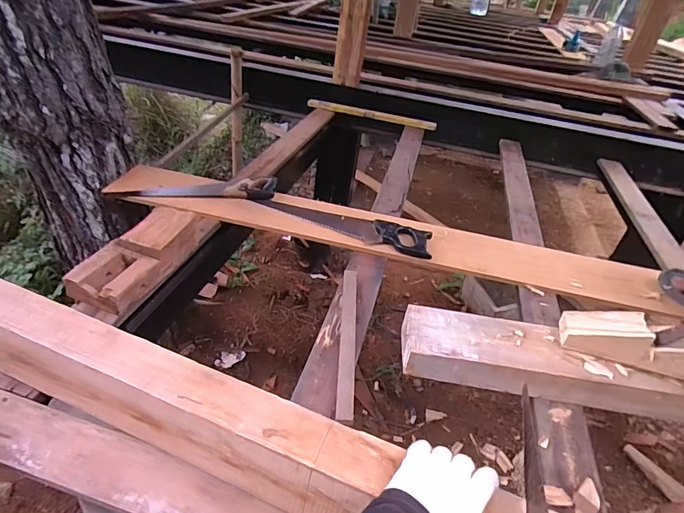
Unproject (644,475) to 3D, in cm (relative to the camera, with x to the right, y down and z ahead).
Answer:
(113.5, 82.1, 160.8)

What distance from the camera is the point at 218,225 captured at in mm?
1177

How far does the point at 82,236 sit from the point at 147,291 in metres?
0.65

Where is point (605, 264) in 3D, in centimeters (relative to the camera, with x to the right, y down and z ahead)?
(76.5, 2.2, 124.3)

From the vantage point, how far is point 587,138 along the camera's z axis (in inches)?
82.12

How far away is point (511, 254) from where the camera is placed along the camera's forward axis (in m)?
1.17

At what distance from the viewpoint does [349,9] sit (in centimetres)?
198.2

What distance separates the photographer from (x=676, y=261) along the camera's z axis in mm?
1356

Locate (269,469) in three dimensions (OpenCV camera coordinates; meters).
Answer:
(-0.092, 0.271, 0.539)

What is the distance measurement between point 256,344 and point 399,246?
3.598ft

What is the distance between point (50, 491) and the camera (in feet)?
4.36

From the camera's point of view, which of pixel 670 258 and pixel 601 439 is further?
pixel 601 439

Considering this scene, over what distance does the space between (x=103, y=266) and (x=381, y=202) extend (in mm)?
843

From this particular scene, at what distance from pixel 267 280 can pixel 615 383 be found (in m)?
1.88

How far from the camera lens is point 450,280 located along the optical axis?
2498 mm

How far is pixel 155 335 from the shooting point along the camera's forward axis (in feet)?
3.33

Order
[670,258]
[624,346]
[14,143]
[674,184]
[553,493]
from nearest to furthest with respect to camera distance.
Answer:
[553,493], [624,346], [14,143], [670,258], [674,184]

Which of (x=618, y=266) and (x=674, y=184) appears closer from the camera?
(x=618, y=266)

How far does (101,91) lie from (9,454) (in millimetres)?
957

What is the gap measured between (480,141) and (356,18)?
2.867 ft

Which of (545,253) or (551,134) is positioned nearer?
(545,253)

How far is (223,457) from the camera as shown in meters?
0.56

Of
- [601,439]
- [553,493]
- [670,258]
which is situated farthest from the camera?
[601,439]
